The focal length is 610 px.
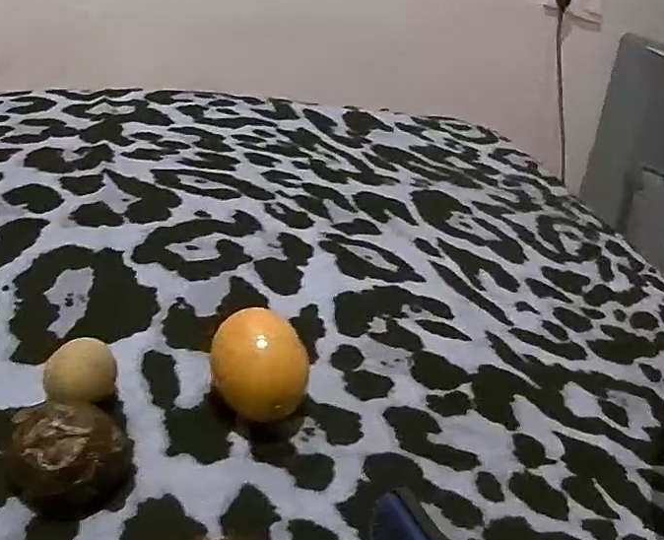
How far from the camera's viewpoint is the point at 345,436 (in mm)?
232

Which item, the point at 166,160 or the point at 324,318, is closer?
the point at 324,318

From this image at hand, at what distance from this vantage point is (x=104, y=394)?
0.684ft

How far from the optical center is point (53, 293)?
255 millimetres

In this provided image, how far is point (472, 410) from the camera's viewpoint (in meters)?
0.26

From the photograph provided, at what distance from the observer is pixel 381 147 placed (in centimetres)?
50.7

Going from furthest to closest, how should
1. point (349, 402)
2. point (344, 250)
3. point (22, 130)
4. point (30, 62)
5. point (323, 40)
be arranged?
point (323, 40)
point (30, 62)
point (22, 130)
point (344, 250)
point (349, 402)

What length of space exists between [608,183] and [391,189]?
1179 mm

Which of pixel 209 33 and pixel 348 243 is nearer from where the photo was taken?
pixel 348 243

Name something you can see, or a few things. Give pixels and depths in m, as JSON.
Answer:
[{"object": "leopard-print cloth", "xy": [154, 193], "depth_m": 0.349}]

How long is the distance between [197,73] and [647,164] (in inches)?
41.57

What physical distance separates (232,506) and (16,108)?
0.38 metres

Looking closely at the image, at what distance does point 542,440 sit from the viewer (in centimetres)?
25.5

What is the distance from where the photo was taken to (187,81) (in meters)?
1.15

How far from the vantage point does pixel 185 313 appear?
269 mm

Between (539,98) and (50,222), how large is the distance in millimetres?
1291

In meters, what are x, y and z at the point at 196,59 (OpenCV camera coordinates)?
(-0.246, -0.419, 1.130)

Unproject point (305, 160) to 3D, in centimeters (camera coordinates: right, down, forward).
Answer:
(-1.7, -8.1, 44.7)
